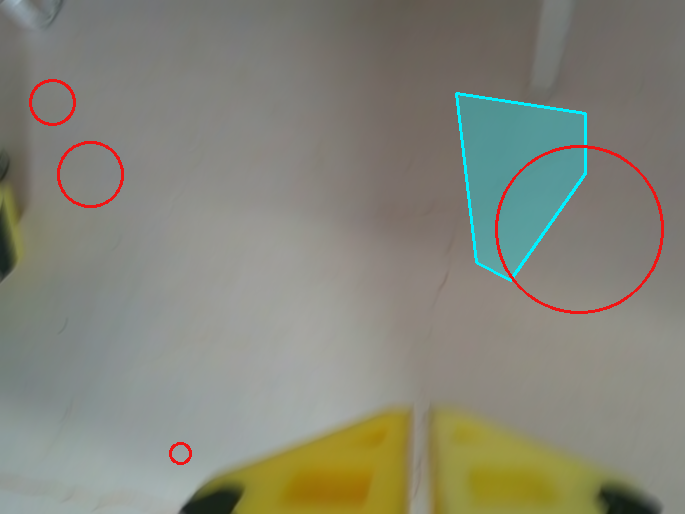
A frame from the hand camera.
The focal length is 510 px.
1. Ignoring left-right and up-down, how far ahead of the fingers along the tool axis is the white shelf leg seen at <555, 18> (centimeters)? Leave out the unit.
14
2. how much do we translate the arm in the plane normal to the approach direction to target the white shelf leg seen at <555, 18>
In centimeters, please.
right by 5 / up by 6
